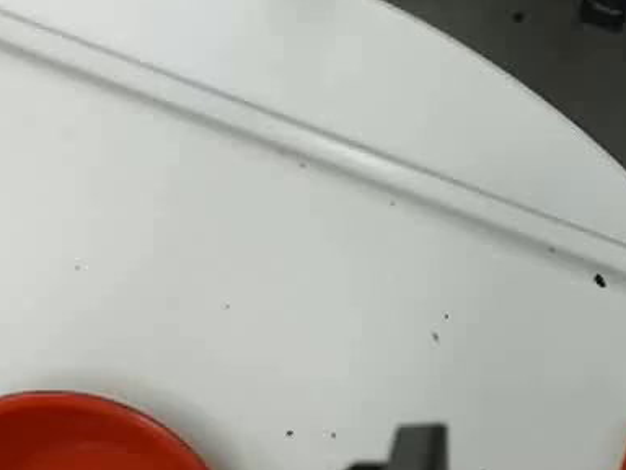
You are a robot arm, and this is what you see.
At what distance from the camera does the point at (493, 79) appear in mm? The point at (493, 79) sits about 578 millimeters away.
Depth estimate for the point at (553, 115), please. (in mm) Maybe 574 millimeters.
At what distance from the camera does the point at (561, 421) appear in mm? Looks like 588 millimeters.
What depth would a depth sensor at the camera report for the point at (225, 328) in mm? I'd estimate 606 millimeters.
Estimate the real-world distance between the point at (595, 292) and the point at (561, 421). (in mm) Somewhere around 68 millimeters.
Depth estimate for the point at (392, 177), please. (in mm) I'd estimate 570 millimeters.
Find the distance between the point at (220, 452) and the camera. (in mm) Depth: 612 millimeters.
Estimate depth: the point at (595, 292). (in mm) I'd estimate 580 millimeters.
